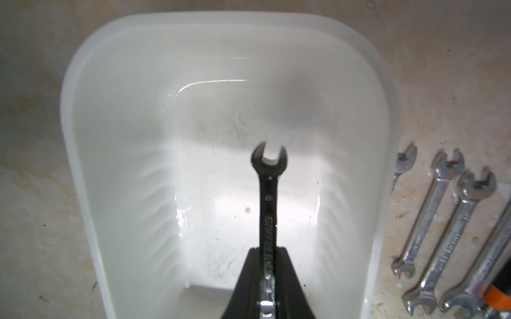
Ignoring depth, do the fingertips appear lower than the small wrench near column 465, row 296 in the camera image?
no

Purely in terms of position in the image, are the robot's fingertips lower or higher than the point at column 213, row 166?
lower

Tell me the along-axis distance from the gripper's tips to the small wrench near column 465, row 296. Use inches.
about 1.6 in

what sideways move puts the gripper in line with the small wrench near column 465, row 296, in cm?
20.8 cm right

